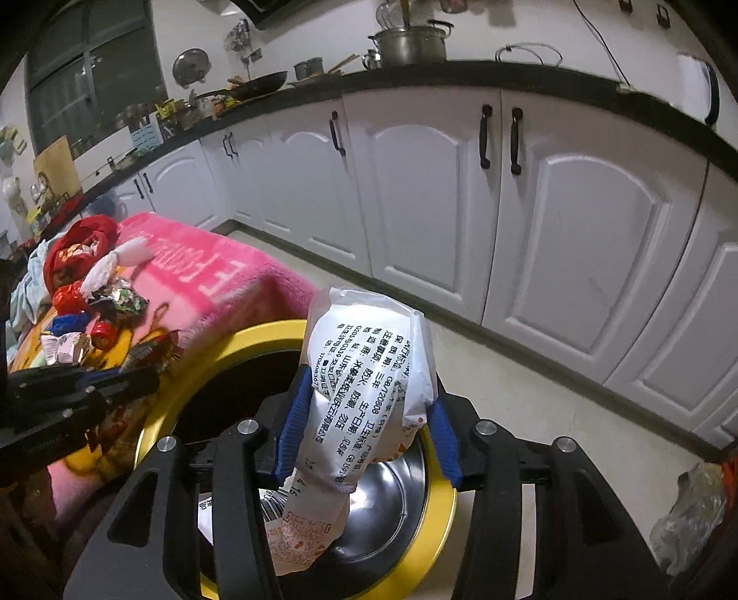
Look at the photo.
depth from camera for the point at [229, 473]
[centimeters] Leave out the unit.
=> 5.6
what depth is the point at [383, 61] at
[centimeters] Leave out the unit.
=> 67.8
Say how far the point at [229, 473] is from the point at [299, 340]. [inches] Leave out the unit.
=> 8.0
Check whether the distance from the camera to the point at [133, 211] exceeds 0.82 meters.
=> Yes
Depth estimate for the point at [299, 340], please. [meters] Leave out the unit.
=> 0.258
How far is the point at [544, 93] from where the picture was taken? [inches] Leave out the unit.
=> 11.3
